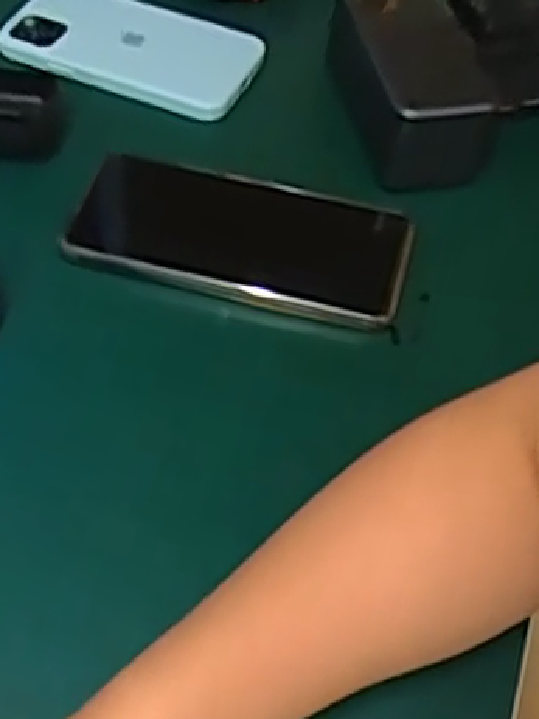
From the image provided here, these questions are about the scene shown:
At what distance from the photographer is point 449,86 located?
1.783 ft

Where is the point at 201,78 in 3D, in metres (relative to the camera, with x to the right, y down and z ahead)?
(-0.040, -0.156, 0.573)

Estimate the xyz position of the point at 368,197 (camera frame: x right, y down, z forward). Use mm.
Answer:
(49, -81, 525)

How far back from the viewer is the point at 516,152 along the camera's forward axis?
562 millimetres

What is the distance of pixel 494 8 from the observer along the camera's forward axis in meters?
0.586

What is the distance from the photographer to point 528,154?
0.558 metres

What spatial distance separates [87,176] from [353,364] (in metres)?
0.183

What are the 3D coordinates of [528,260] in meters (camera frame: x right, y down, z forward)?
(0.129, -0.048, 0.521)

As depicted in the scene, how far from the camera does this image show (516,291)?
51.0cm

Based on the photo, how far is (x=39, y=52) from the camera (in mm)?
581

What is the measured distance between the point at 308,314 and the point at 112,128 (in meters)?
0.168

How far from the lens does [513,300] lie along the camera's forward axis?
50.8 centimetres

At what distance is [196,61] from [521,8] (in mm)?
182

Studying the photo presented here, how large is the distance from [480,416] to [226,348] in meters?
0.143

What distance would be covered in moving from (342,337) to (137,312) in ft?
0.330

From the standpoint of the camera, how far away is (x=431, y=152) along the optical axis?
0.545 meters

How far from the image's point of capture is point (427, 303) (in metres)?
0.495
